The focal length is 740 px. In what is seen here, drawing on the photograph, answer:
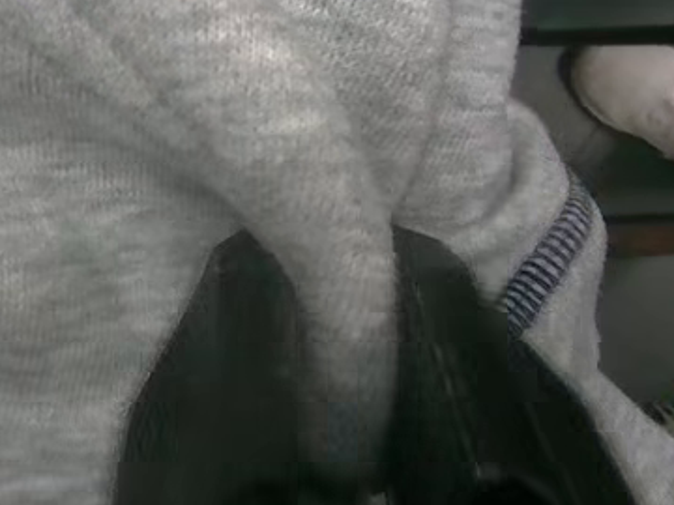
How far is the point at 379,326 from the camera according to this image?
3.03 inches

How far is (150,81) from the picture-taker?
0.078 m

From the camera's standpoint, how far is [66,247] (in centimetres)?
8.7

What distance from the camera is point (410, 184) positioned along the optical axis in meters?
0.096

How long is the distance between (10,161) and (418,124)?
50 millimetres

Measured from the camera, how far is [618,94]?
705mm

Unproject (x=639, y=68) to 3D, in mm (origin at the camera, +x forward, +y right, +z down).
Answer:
(698, 273, -169)

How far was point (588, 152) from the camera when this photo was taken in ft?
2.542

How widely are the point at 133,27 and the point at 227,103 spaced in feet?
0.043

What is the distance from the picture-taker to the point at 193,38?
0.075 metres

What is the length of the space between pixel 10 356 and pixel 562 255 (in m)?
0.079

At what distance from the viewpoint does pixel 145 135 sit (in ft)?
0.270

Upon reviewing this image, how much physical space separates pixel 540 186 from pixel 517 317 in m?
0.022

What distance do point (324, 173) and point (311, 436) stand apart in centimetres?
2.7

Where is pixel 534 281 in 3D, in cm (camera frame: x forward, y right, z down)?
(10.8, 2.7, 0.4)

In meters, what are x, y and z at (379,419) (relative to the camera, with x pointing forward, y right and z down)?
(0.078, 0.004, 0.017)

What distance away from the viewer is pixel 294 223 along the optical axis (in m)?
0.076

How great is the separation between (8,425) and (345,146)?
0.174 feet
